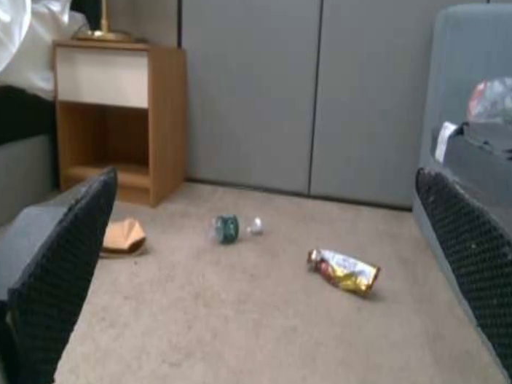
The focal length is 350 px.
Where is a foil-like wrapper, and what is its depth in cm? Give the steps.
Pixel: (349, 274)
Edge pixels: (307, 260), (374, 282)
Apparent size = sqrt((374 - 307)**2 + (282 - 260)**2) = 71 px
Physical size ~ 18.5 cm
Depth = focal length * physical size / apparent size = 350 * 18.5 / 71 = 91.2 cm
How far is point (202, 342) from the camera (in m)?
0.705
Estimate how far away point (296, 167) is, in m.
1.525
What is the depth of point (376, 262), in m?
1.036
